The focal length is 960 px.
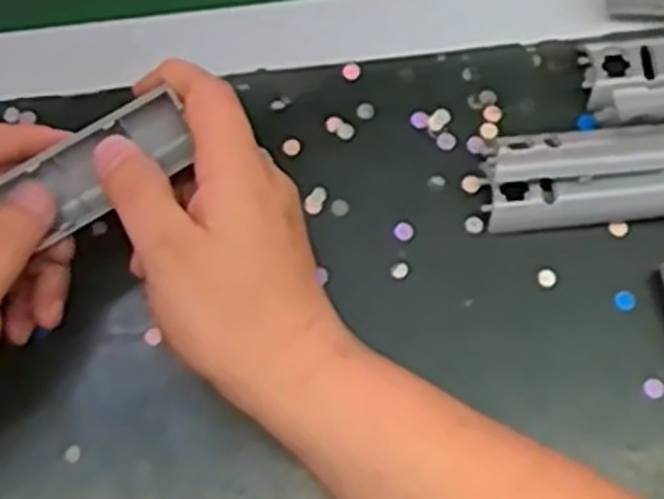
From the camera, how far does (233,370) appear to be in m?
0.357

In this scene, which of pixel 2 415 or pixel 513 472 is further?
pixel 2 415

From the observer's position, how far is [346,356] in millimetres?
362

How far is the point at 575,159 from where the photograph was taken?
42.2cm

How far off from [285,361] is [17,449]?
0.142 metres

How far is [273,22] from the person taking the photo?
18.51 inches

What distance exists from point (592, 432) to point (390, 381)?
0.354ft

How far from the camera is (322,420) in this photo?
1.161 ft

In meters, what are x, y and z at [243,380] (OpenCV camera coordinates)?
(-0.033, 0.048, 0.357)

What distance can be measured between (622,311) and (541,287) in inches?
1.39

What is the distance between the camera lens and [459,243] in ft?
1.433

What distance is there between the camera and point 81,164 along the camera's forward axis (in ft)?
1.267

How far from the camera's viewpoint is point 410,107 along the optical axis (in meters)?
0.457

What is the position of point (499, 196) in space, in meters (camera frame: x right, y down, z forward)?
(0.074, -0.024, 0.430)

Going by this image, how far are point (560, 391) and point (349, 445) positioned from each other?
0.114 meters

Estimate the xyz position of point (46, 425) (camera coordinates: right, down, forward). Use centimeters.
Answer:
(-12.6, 7.7, 42.1)

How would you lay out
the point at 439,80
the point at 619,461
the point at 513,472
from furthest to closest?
the point at 439,80
the point at 619,461
the point at 513,472

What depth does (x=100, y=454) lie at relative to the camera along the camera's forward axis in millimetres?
416

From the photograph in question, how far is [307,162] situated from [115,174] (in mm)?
107

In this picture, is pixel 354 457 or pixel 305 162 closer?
pixel 354 457

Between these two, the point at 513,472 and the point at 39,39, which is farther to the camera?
the point at 39,39

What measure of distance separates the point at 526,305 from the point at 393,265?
61 millimetres

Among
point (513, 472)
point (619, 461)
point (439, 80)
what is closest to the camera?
point (513, 472)
